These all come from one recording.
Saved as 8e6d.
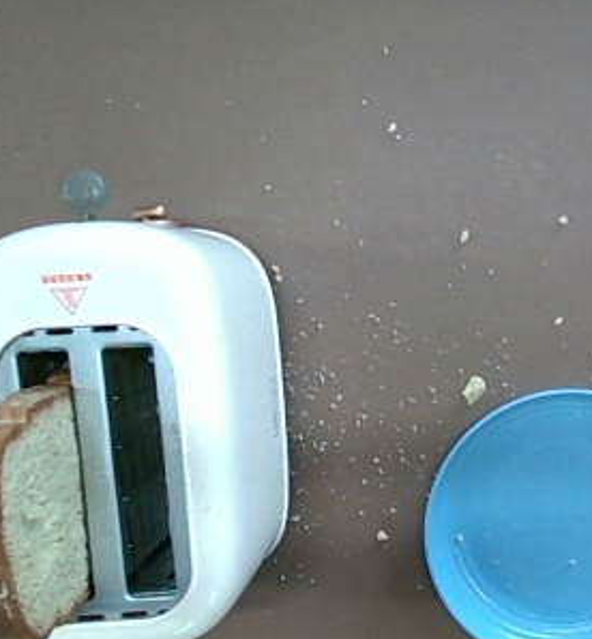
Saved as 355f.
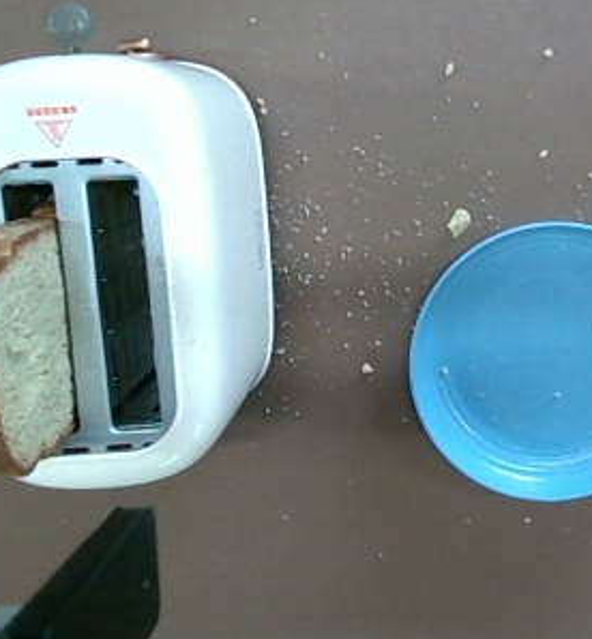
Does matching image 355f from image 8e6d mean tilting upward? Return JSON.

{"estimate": "no"}

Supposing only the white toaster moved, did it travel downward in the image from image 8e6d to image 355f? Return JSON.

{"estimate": "no"}

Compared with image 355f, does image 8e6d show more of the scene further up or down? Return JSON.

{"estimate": "up"}

